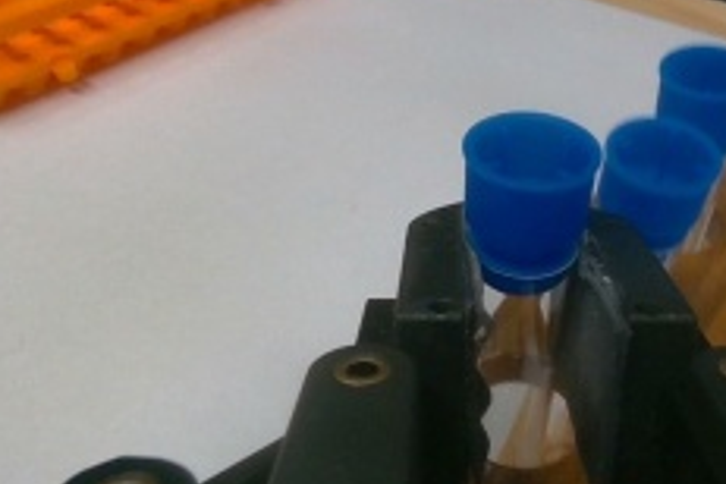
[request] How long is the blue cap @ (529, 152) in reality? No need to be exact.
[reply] Approx. 0.02 m.
